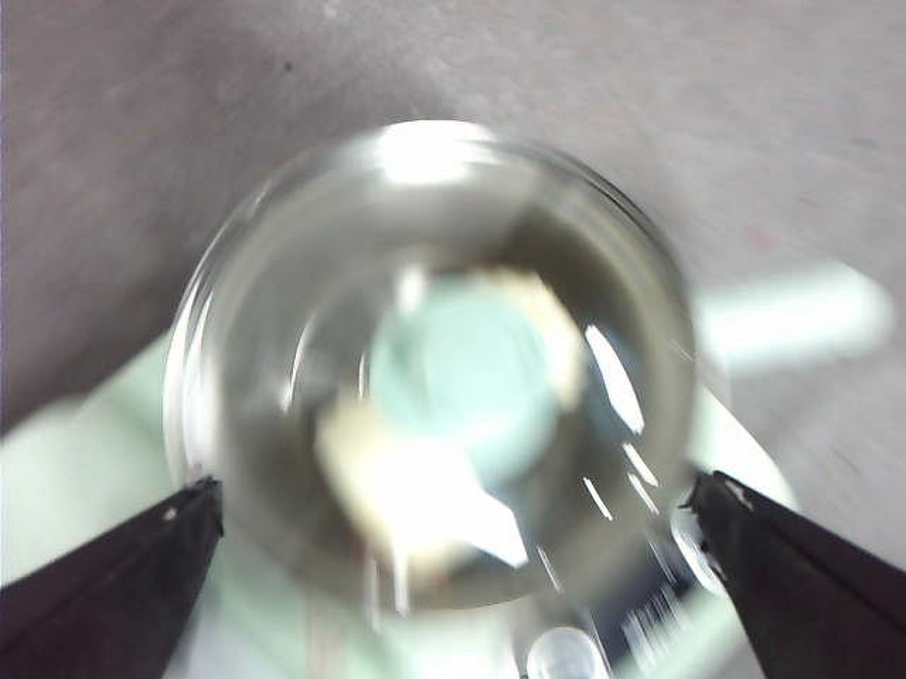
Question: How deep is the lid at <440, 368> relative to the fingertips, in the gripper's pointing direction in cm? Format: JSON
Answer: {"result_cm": 4}

